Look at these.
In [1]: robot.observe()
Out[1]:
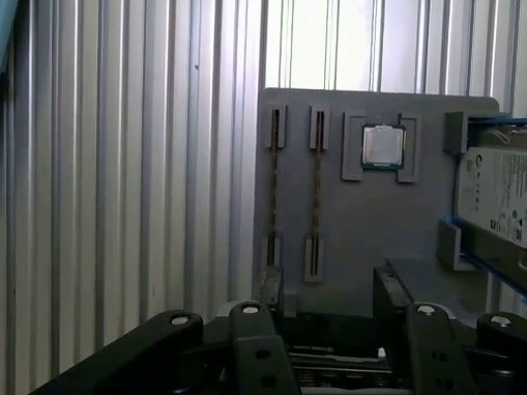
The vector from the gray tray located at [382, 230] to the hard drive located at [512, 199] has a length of 4.7in.
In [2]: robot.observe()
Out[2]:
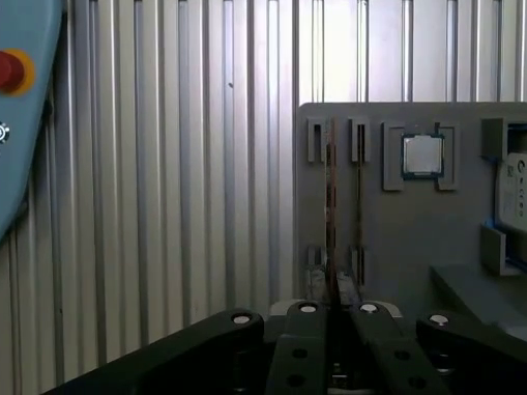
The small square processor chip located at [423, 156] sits 13.5in from the camera.
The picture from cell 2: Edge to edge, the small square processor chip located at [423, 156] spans 1.3in.
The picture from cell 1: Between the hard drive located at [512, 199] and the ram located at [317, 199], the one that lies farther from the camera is the ram.
